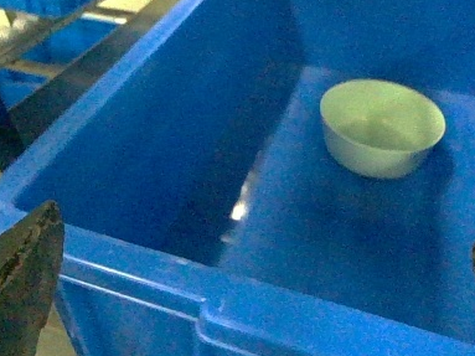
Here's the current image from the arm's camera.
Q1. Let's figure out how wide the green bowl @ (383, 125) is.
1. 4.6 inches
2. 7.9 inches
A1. 1

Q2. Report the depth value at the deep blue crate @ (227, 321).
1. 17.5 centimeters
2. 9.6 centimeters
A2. 1

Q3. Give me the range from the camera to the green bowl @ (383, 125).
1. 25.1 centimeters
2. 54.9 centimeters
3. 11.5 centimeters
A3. 2

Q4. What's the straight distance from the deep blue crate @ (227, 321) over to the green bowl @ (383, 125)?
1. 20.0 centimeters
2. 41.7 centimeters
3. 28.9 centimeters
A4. 2

